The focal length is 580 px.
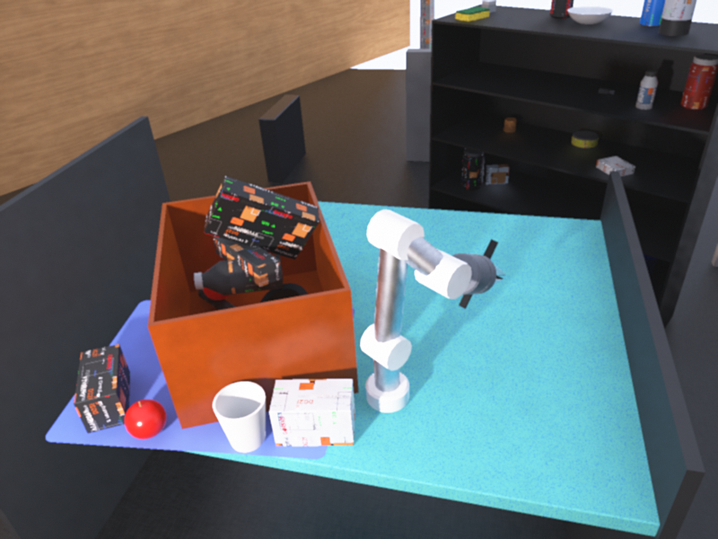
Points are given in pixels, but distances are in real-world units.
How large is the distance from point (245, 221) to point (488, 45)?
1.540m

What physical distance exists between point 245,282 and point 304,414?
282 millimetres

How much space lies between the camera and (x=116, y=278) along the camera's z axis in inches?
60.19

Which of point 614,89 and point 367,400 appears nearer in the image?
point 367,400

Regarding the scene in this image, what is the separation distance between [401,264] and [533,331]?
410 millimetres

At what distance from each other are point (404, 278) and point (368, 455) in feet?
0.921

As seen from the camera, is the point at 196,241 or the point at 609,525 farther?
the point at 196,241

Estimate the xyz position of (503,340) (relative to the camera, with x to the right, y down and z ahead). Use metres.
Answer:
(0.273, 0.133, 1.092)

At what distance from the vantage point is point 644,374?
913mm

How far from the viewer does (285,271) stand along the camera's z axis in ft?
4.261

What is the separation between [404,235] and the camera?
0.792 meters

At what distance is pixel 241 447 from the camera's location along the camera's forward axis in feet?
2.949

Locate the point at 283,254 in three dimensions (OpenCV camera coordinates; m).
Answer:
(-0.140, -0.027, 1.067)

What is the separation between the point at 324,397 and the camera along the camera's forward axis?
88.7 centimetres

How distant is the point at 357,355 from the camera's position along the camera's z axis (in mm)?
1079

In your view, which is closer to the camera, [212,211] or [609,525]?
[609,525]

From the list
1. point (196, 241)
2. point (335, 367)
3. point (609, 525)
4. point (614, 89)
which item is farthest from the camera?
point (614, 89)

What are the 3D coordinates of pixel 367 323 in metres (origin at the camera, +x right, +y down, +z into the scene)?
(0.017, 0.109, 1.153)

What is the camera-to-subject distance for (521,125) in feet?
7.177

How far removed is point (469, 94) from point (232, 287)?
1548 millimetres

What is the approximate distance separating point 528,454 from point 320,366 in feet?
1.145

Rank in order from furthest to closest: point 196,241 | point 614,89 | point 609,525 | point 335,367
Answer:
1. point 614,89
2. point 196,241
3. point 335,367
4. point 609,525

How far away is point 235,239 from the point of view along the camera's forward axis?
3.366ft
